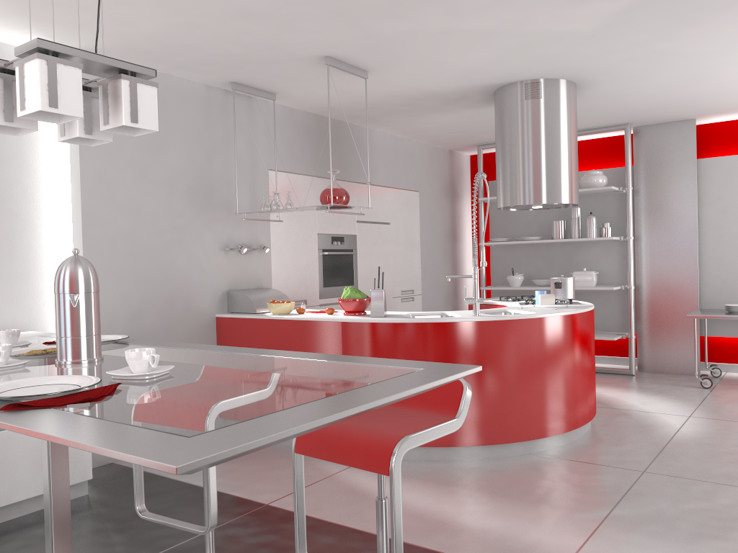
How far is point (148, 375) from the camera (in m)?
1.369
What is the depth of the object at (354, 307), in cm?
438.0
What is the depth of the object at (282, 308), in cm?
464.3
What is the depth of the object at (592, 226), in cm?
666.2
